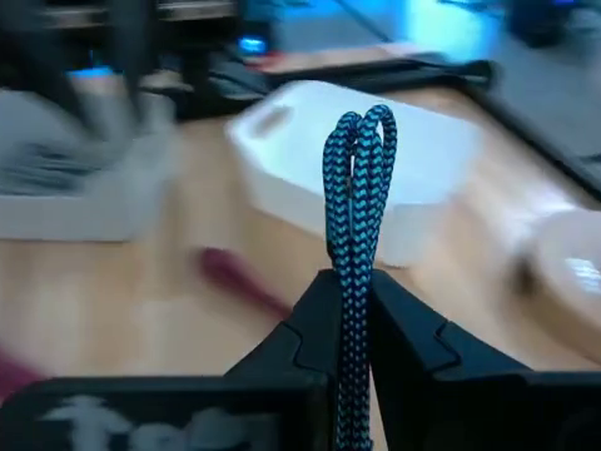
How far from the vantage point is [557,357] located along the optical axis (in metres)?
0.28

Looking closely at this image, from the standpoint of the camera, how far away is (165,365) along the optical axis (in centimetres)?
28.9

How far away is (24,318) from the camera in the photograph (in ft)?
1.05

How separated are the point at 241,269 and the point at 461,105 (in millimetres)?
412

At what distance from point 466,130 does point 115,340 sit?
0.34m

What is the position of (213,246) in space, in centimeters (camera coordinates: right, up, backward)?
(-7.8, -1.9, -37.3)

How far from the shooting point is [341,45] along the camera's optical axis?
2937 mm

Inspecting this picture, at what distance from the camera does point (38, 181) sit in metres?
0.42

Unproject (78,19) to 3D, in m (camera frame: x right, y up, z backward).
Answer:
(-0.118, 0.109, -0.220)

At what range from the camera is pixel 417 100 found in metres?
0.57

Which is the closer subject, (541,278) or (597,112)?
(541,278)

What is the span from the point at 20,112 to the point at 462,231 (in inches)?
18.00

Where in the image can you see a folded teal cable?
(353, 214)

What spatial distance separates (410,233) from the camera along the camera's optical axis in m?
0.32

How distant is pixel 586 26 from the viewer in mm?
2979

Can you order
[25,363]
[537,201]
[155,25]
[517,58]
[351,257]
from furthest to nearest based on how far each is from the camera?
[517,58] > [537,201] > [25,363] > [155,25] > [351,257]

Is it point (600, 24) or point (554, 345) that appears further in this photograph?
point (600, 24)

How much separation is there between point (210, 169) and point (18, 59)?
10.66 inches
